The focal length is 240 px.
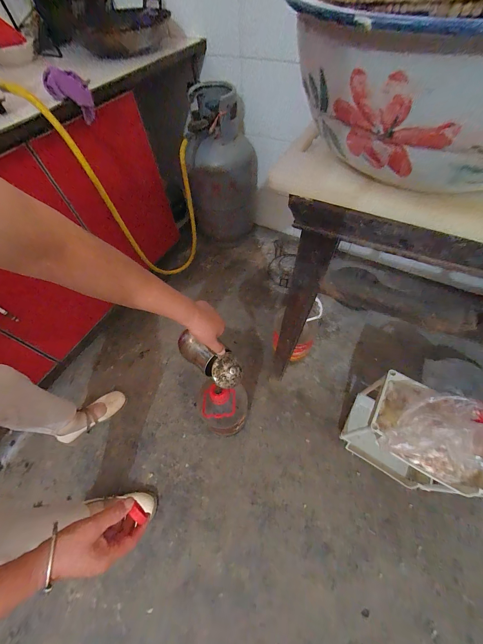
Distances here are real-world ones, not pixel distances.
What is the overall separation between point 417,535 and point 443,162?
3.366 feet

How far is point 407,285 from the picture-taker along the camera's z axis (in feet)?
1.15

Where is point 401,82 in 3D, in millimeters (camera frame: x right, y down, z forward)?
(107, -161, 164)

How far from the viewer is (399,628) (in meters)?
0.65

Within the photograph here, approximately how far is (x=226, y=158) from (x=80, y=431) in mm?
1271

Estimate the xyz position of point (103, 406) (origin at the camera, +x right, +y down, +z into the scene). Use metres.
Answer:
(-0.525, 0.323, 0.929)

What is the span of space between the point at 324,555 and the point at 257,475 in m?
0.28

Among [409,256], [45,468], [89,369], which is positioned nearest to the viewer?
[409,256]

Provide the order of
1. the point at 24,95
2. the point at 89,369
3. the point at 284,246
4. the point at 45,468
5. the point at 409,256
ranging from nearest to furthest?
the point at 409,256
the point at 24,95
the point at 45,468
the point at 89,369
the point at 284,246

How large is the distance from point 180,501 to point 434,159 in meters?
1.01

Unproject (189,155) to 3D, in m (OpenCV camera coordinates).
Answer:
(-0.234, -0.744, 1.093)

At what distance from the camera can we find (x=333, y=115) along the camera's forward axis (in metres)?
0.22

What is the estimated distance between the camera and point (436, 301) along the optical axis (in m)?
0.35

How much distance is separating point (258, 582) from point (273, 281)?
1.14 meters

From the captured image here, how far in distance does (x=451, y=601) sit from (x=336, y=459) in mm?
425

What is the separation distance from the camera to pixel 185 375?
101.7 cm

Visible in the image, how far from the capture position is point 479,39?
5.01 inches

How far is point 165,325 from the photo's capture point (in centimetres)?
116.2

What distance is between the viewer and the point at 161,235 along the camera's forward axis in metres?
1.31

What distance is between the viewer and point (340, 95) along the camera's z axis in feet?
0.66

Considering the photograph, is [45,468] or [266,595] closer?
[266,595]

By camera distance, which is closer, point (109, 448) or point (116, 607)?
point (116, 607)

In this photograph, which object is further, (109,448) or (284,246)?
(284,246)
